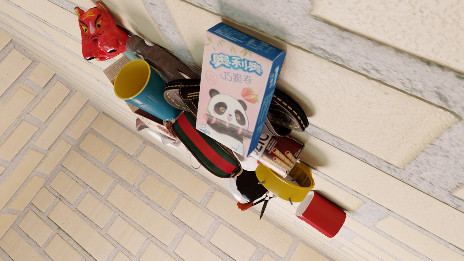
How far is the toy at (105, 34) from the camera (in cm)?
61.9
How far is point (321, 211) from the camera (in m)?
0.832
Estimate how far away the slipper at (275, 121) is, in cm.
51.8
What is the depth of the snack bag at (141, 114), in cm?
75.7
